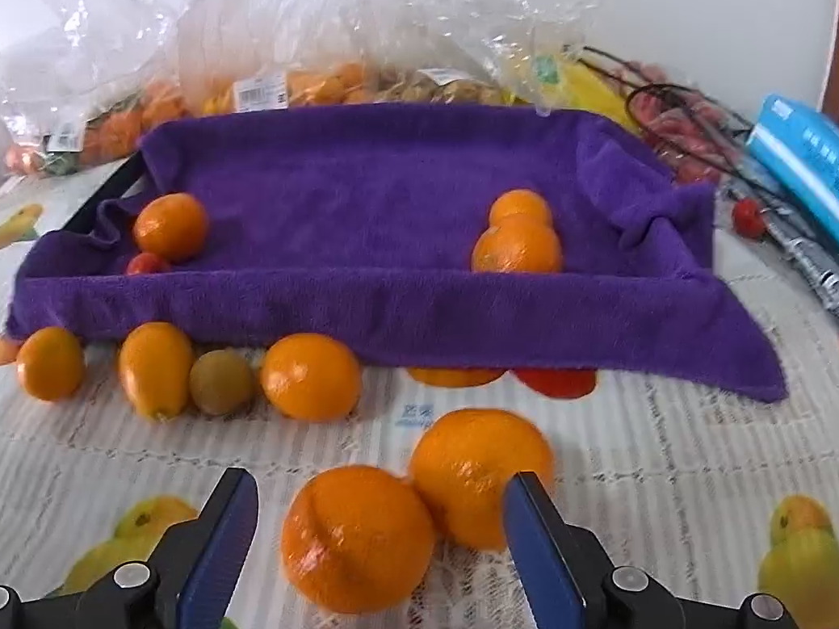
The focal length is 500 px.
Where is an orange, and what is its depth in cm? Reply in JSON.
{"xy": [358, 541], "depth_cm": 11.8}
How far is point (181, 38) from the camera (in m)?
0.29
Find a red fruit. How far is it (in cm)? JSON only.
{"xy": [748, 216], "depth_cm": 25.8}
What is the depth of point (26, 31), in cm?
40.8
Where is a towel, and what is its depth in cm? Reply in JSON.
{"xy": [349, 216], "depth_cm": 27.7}
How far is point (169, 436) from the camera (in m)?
0.18
